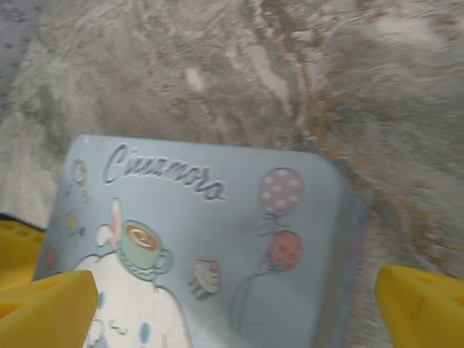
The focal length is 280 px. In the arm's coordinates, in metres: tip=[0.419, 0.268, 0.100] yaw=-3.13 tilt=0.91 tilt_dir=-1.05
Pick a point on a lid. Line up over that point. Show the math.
Lid: at (217, 240)
Where the gripper would land: (243, 280)
Gap right in the picture ≈ -0.011 m
Gap up in the picture ≈ 0.014 m
Picture right, in the arm's axes = (cos(yaw), sin(yaw)) = (cos(-3.13), sin(-3.13)) = (-1.000, -0.012)
Picture up, in the arm's axes = (-sin(yaw), cos(yaw)) = (0.012, -1.000)
Move = gap right × picture right + gap up × picture up = -0.011 × (-1.000, -0.012) + 0.014 × (0.012, -1.000) = (0.011, -0.014) m
Target = tip + move = (0.419, 0.268) + (0.011, -0.014) = (0.430, 0.254) m
Distance to move = √(0.011² + (-0.014)²) = 0.018 m
Lined up already (within 0.02 m)? 0.018 < 0.02, so yes
